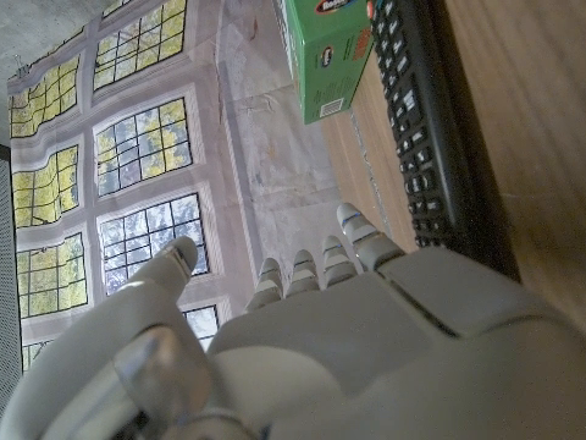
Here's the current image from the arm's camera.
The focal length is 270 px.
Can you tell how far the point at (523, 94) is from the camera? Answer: 105 mm
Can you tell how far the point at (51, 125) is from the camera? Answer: 718 mm
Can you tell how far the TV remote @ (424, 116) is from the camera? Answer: 132 mm
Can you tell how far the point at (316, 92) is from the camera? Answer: 258 mm
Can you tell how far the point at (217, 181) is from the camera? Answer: 598 mm
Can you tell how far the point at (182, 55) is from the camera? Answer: 667 mm
